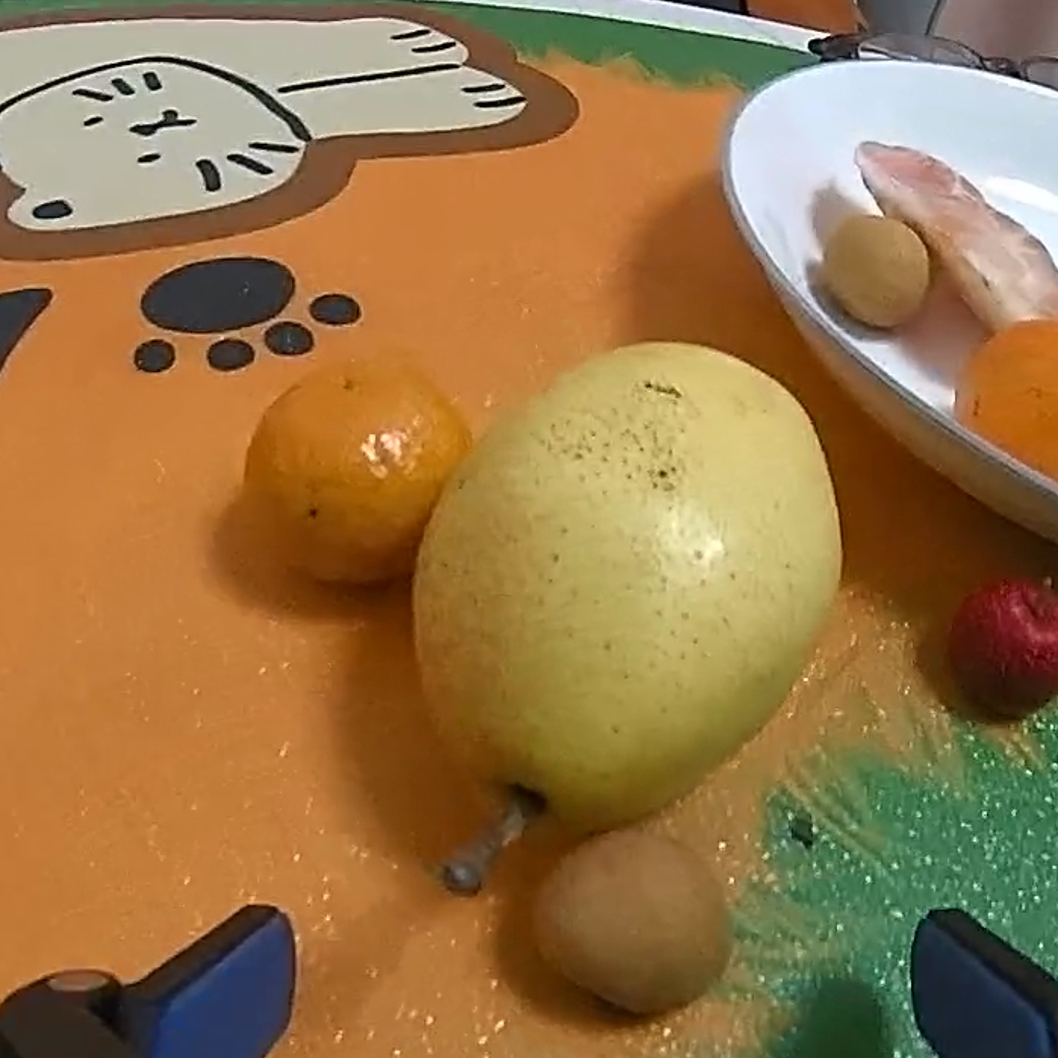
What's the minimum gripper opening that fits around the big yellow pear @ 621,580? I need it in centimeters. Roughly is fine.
Approx. 6 centimetres.
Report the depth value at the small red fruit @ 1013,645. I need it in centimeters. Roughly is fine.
Approx. 19 centimetres.
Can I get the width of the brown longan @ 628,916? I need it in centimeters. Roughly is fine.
Approx. 3 centimetres.
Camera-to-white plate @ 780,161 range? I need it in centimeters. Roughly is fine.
Approx. 25 centimetres.
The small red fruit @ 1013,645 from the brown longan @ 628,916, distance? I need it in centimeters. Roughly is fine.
Approx. 9 centimetres.
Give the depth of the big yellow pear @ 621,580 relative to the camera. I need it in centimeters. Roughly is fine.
Approx. 14 centimetres.
